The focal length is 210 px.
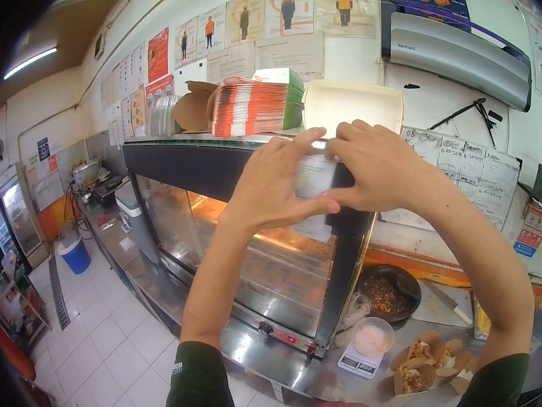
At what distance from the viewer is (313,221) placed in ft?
0.91

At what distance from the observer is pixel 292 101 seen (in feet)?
1.41

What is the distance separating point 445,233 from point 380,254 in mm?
799

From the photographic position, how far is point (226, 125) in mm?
341

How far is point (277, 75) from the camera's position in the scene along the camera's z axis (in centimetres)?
41.7

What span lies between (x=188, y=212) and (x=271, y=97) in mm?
367

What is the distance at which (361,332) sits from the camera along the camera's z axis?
58.0 cm

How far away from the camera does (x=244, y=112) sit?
0.34m

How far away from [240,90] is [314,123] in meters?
0.17

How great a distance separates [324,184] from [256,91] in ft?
0.68

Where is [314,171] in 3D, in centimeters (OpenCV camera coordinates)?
(5.6, -4.2, 26.7)

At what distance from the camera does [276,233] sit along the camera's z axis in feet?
1.80

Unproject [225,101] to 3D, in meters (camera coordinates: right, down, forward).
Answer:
(-0.084, -0.179, 0.330)

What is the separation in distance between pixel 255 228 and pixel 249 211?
2.0 cm

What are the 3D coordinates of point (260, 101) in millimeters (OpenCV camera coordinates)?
(-22, -180, 337)

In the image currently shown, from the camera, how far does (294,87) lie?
0.43 meters

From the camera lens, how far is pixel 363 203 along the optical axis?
19.8 centimetres
